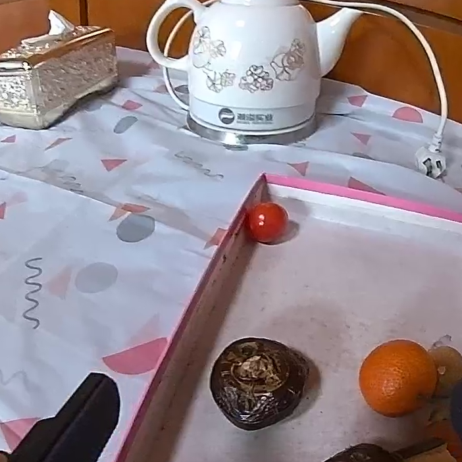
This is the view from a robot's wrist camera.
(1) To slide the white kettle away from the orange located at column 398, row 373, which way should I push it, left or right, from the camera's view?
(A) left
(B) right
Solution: A
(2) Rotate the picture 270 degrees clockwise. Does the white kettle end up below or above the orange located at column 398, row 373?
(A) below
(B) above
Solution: A
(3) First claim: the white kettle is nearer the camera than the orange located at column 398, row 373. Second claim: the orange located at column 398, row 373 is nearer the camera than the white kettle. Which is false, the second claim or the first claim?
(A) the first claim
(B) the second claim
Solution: A
